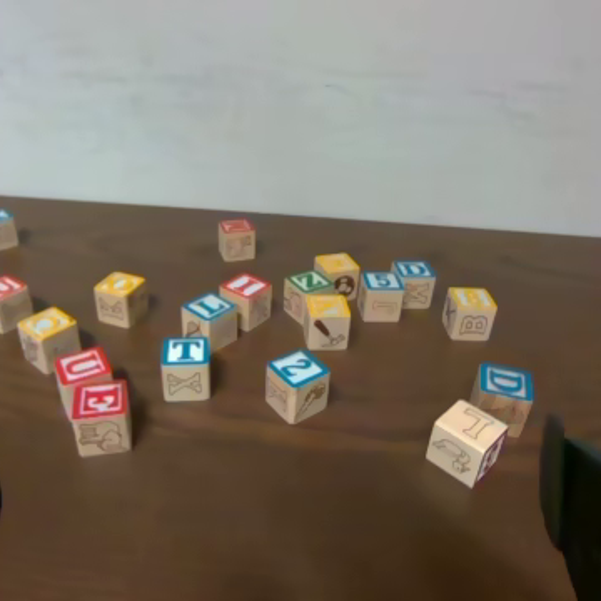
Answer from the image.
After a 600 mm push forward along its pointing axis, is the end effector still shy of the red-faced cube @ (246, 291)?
no

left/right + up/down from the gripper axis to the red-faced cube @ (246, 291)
The gripper should go 17 mm left and 96 mm down.

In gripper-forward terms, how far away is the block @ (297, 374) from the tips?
Looks like 212 mm.

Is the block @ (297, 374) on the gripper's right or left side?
My answer: right.

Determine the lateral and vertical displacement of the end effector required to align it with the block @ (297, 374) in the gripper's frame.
To center the block @ (297, 374) on the tool axis, the gripper moves 19 mm right and 110 mm down.

